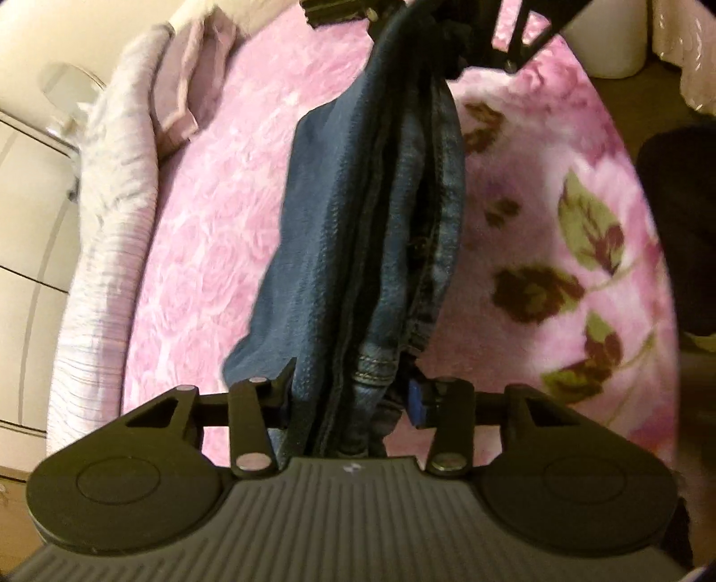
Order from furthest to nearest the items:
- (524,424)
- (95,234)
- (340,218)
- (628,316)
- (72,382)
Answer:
(95,234) → (72,382) → (628,316) → (340,218) → (524,424)

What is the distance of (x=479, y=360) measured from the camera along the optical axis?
21.2cm

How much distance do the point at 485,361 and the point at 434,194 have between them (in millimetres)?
136

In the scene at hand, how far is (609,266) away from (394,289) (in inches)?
6.53

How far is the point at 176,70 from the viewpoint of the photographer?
63.1 cm

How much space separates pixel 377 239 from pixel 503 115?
0.23m

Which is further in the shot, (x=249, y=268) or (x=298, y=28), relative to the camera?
(x=298, y=28)

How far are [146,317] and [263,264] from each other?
0.38 metres

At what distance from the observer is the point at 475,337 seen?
217 millimetres

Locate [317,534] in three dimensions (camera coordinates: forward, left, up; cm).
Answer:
(4.4, 0.6, -3.9)

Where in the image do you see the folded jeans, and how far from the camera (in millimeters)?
[367, 233], 118 millimeters

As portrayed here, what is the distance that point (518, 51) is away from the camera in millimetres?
133

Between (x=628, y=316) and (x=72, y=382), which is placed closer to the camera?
(x=628, y=316)

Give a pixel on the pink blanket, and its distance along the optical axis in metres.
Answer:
[214, 251], 0.467 metres

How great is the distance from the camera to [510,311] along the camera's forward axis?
208mm

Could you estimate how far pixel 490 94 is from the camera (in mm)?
259

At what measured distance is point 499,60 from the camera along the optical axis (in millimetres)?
140

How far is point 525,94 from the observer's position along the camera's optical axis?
0.24 meters

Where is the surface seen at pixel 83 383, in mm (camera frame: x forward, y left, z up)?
(519, 571, -192)
